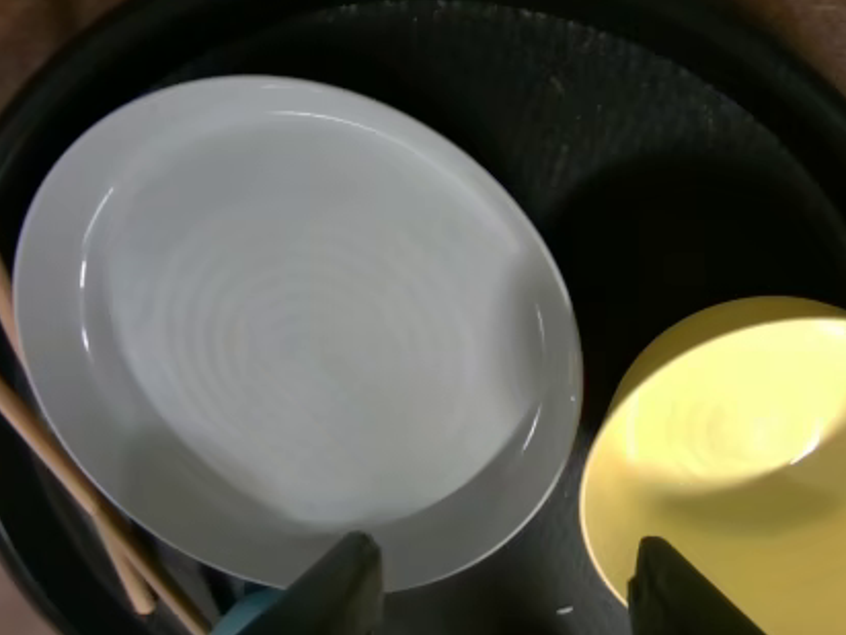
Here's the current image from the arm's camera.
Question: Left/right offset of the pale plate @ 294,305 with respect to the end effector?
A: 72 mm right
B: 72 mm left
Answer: B

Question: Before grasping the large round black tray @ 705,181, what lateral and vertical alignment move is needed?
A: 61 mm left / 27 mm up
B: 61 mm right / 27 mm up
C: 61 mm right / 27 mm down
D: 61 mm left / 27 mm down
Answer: B

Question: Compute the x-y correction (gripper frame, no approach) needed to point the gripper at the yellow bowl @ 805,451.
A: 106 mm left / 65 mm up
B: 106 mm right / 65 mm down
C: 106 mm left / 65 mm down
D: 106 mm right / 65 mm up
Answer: B

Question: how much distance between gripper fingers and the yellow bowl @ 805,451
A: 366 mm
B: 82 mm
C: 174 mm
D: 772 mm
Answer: C

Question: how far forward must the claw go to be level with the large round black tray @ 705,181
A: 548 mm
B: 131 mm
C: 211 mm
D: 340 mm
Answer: B

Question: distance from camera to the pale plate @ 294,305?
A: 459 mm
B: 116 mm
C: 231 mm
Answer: C

